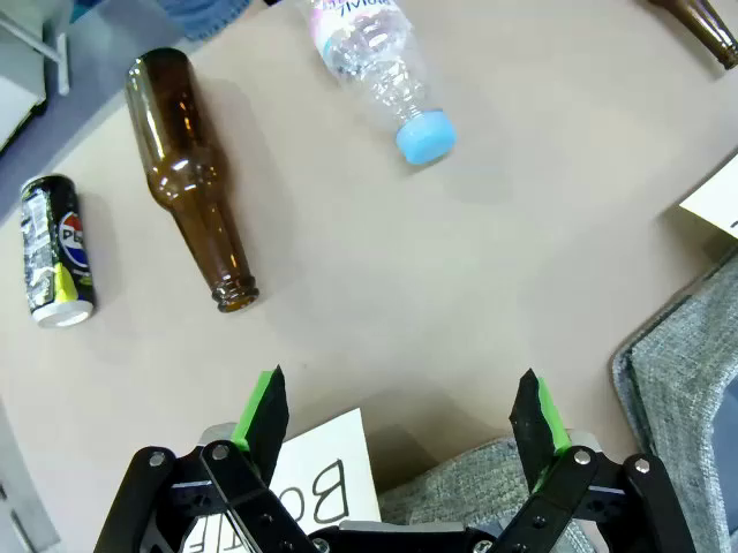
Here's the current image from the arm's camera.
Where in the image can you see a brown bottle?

column 190, row 173

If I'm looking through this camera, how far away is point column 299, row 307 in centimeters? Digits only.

24.5

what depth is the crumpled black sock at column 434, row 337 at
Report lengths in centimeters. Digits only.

not in view

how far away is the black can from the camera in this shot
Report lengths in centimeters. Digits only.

25.4

